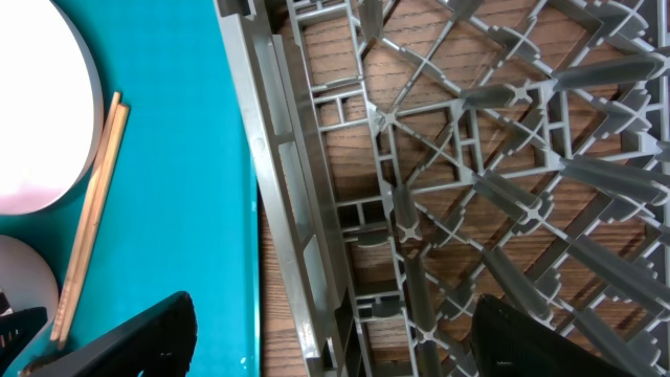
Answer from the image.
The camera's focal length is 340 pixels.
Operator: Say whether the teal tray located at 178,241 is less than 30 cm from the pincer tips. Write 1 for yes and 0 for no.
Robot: 1
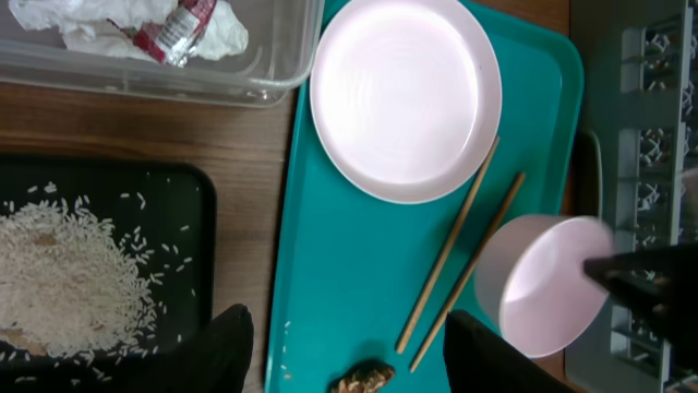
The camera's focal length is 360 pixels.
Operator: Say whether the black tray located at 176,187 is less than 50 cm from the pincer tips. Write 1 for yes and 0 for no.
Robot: 1
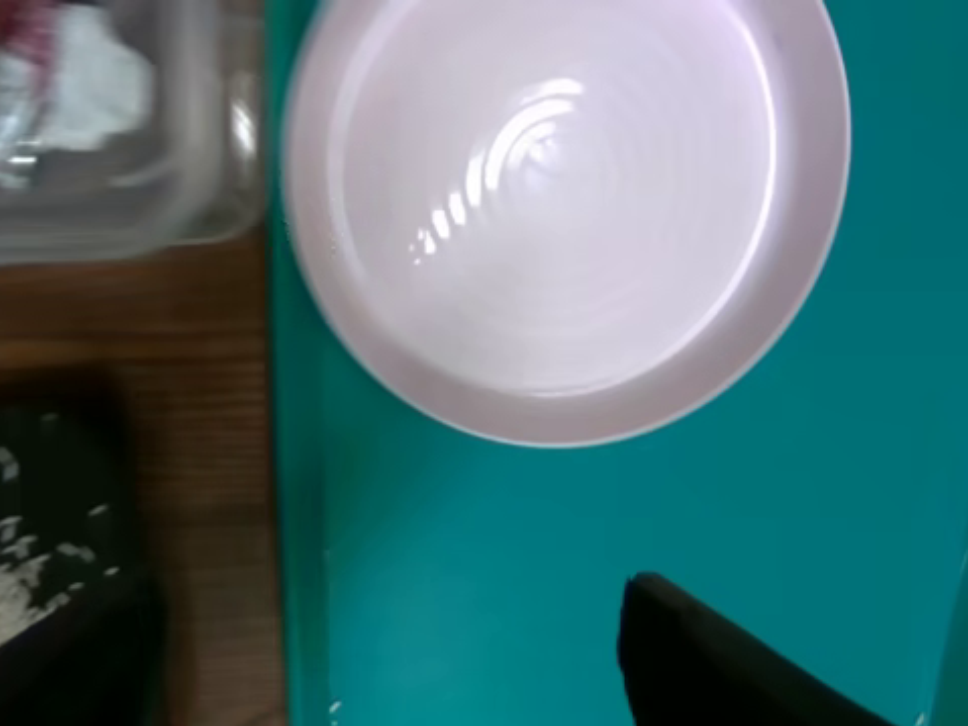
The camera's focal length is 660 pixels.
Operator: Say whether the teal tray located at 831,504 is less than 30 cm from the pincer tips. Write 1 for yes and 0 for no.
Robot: 1
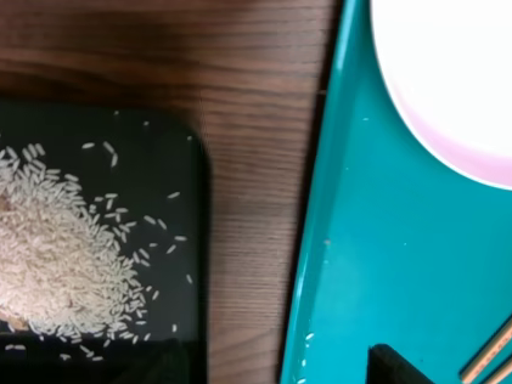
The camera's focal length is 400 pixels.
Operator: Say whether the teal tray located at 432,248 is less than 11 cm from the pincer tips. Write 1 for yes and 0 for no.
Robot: 0
